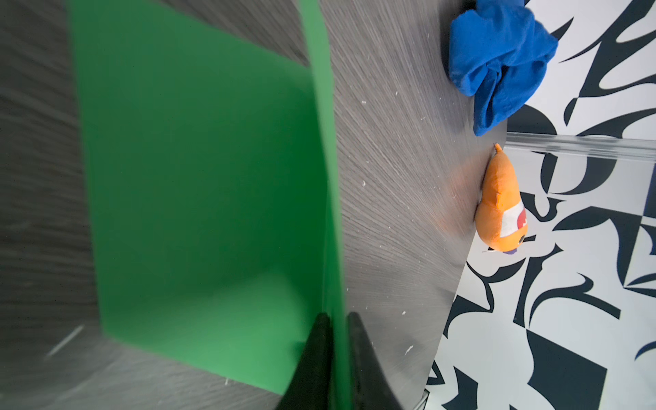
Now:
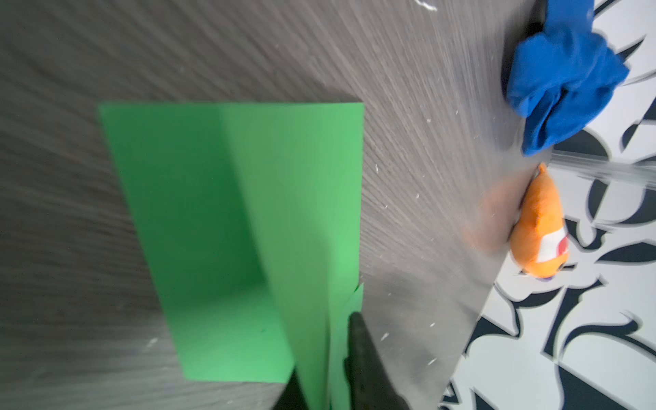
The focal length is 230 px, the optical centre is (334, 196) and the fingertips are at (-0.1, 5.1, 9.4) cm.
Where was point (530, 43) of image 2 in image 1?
[462, 19]
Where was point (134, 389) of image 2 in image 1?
out of view
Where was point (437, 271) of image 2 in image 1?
[402, 258]
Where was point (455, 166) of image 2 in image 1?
[404, 150]
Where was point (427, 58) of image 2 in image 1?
[350, 33]
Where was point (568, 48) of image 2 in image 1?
[498, 23]
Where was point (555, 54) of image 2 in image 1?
[487, 29]
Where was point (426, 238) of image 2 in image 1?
[383, 226]
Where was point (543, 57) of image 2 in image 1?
[476, 33]
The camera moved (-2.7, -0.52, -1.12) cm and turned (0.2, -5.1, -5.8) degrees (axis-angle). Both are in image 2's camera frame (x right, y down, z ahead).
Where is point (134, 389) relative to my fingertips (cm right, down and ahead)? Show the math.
Match in image 1: out of view, so can't triangulate
Depth: about 8.3 cm
Right of the camera: about -7.2 cm
Down from the camera: about 6.5 cm
From the fingertips = (right, down, depth) - fingertips = (-7.2, 6.5, 8.3) - (-0.1, 5.1, 9.4) = (-7.1, 1.4, -1.1) cm
Between the fingers? no
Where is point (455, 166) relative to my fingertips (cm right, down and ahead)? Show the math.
Match in image 1: (404, 150)
Lens distortion: small
With the camera's turn undone = (404, 150) rotated by (-0.2, 5.1, 5.8) degrees = (431, 158)
Shift in x = 431 - 455 = -24 px
Pixels from centre = 431 - 334 = 97 px
Depth = (focal length * move right - pixels from centre * move ahead) / shift = (230 * (-2.7) - 97 * (-1.12)) / (-24) = (-621 - (-108.64)) / (-24) = -512.36 / (-24) = 21.3 cm
Right of the camera: about 11.2 cm
Down from the camera: about -2.6 cm
From the fingertips = (right, down, depth) - fingertips = (11.2, -2.6, 21.3) - (-0.1, 5.1, 9.4) = (11.3, -7.7, 11.9) cm
Between the fingers? no
